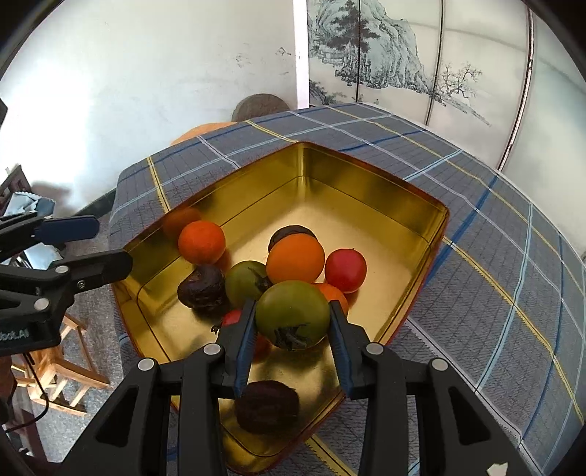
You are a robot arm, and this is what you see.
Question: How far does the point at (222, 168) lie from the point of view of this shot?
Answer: approx. 288mm

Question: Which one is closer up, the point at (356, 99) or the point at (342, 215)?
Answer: the point at (342, 215)

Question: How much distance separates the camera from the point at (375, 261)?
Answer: approx. 185mm

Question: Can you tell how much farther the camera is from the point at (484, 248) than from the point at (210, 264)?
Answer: approx. 30mm

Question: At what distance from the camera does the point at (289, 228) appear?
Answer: approx. 171mm

